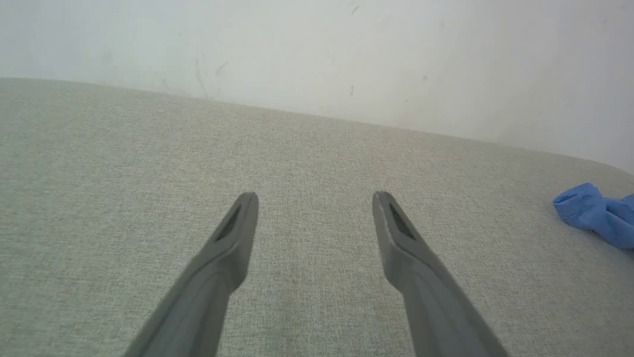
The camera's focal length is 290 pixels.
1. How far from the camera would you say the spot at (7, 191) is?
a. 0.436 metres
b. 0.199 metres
b.
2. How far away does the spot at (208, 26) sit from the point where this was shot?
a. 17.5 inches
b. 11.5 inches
a.
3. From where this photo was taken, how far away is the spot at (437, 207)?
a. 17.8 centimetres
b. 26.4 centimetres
b.
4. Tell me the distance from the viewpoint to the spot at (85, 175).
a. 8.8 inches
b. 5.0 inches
a.
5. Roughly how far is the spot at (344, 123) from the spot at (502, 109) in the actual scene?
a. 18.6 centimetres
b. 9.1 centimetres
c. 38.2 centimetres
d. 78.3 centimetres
c.
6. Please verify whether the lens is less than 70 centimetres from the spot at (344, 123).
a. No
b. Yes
b.
